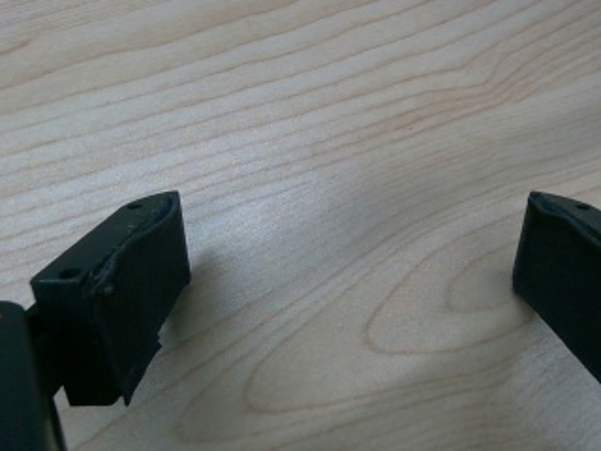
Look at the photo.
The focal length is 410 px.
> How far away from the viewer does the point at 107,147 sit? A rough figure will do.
121 mm
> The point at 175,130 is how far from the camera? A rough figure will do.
122 mm
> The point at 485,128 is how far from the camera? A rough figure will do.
119 mm
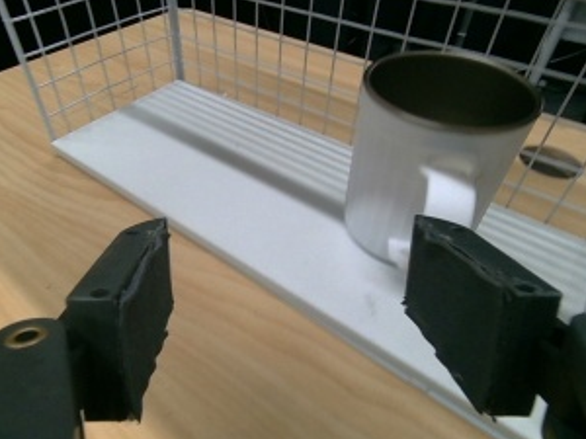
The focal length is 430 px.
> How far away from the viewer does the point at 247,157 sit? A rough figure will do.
341 mm
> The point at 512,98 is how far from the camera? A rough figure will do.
233 mm
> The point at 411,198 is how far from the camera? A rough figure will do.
224 mm
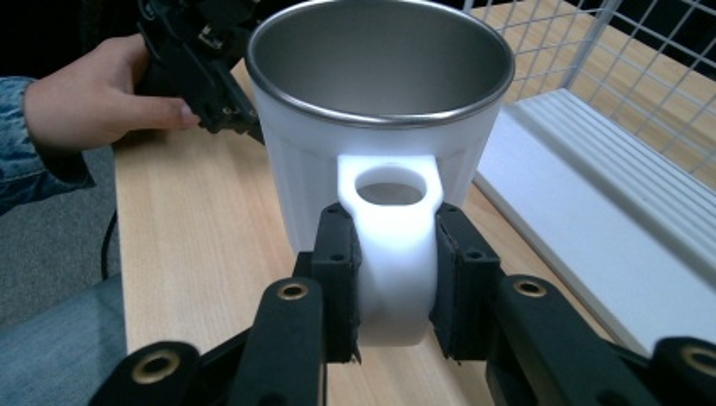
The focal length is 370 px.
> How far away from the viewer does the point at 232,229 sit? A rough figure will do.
246 mm
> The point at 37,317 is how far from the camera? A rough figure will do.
311 mm
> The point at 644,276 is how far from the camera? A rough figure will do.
221 mm
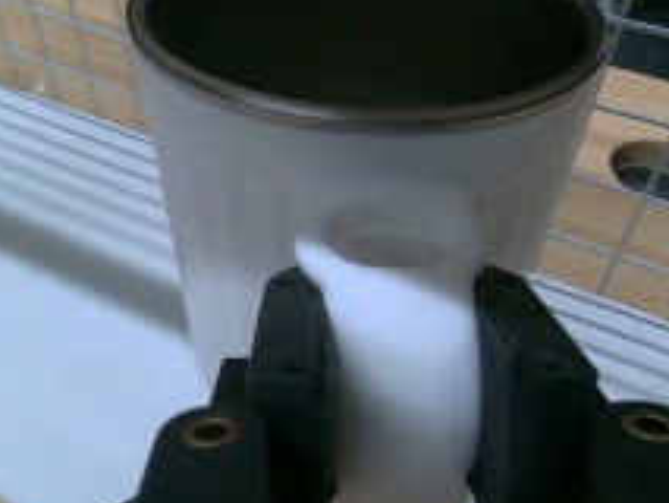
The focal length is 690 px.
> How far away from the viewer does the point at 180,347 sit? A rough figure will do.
220 mm
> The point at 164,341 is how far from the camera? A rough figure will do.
222 mm
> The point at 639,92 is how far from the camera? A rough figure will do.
372 mm
